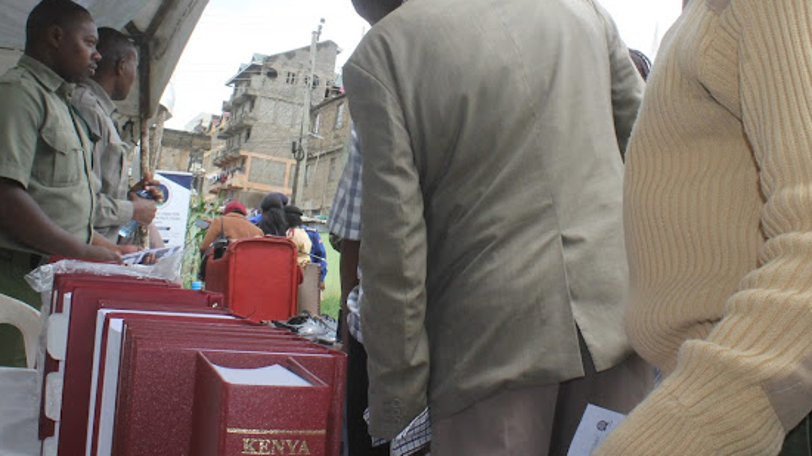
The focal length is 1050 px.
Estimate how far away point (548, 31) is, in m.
1.76
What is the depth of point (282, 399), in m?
1.00
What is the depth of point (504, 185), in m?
1.67
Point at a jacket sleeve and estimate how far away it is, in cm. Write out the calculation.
Pixel: (389, 256)
Edges: (374, 76), (400, 430)
Size in pixels = sqrt((400 - 374)**2 + (430 - 76)**2) = 355 px
Actual size ~ 55.4 cm
Distance from the camera = focal length * actual size / size in pixels = 1050 * 55.4 / 355 = 163.9 cm
